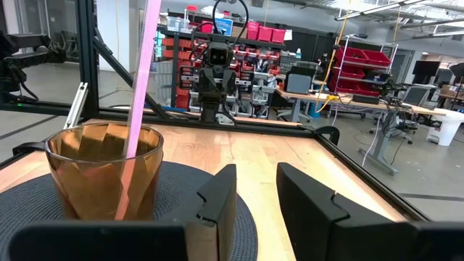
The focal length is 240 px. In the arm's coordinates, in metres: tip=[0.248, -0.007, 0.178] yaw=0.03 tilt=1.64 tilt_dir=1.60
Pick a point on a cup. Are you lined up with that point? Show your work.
Cup: at (101, 174)
Where the gripper would land, going straight down: below the picture
Offset right in the picture ~ -0.101 m
Offset up in the picture ~ 0.055 m
Picture right, in the arm's axes = (cos(yaw), sin(yaw)) = (cos(0.03), sin(0.03)) = (1.000, 0.030)
Picture up, in the arm's axes = (-sin(yaw), cos(yaw)) = (-0.030, 1.000)
Move = offset right * picture right + offset up * picture up = -0.101 * (1.000, 0.030) + 0.055 * (-0.030, 1.000) = (-0.103, 0.052) m
Goal = tip + move = (0.248, -0.007) + (-0.103, 0.052) = (0.145, 0.045) m
Length of the move = sqrt((-0.103)**2 + 0.052**2) = 0.115 m
Lined up (within 0.02 m)? 0.115 >= 0.02, so no
